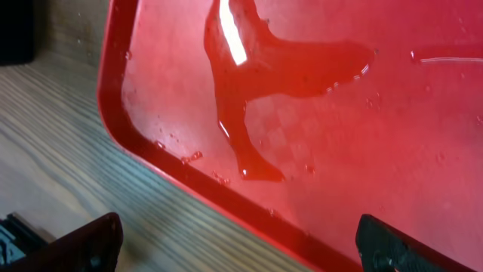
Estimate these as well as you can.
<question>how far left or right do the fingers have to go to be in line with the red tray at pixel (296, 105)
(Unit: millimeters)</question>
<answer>Right by 38mm.</answer>
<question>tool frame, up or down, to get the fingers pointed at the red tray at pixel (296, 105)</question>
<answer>Up.</answer>
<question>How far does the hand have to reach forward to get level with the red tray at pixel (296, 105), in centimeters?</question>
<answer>8.8cm.</answer>
